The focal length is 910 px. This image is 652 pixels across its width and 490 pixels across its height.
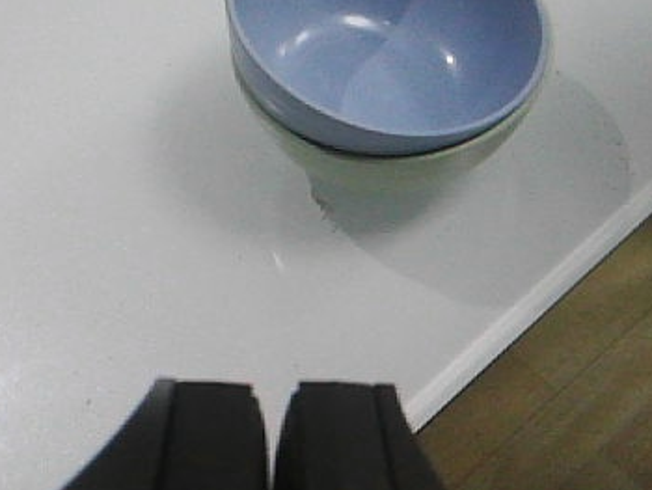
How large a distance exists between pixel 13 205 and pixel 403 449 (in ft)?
1.173

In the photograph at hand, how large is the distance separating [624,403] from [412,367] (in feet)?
2.947

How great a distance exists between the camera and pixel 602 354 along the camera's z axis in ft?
4.004

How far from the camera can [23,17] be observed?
0.485 m

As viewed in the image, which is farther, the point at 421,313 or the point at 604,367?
the point at 604,367

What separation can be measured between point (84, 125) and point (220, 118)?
0.068 meters

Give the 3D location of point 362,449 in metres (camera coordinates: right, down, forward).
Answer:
(0.004, 0.022, 0.100)

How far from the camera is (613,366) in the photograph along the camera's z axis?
1.212 m

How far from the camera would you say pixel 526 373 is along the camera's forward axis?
3.983 feet

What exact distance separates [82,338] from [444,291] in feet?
0.505

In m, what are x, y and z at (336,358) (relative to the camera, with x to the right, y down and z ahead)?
(0.004, 0.046, 0.373)

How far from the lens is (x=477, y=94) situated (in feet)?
1.344

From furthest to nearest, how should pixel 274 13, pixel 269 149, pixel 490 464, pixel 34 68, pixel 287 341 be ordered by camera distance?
pixel 490 464 > pixel 34 68 > pixel 269 149 > pixel 274 13 > pixel 287 341

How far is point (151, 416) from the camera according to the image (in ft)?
0.337

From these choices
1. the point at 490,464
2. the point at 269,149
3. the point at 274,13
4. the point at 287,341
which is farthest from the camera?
the point at 490,464

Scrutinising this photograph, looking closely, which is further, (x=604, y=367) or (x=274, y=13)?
(x=604, y=367)

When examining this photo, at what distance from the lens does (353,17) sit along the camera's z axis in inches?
16.91

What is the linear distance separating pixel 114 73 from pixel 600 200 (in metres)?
0.243

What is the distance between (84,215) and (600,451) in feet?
2.976

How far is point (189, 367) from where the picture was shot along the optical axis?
1.227 feet

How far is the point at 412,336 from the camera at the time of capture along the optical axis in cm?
37.7

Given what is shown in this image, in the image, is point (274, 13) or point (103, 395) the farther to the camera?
point (274, 13)

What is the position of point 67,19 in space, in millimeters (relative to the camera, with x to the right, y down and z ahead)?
(-138, -121, 483)
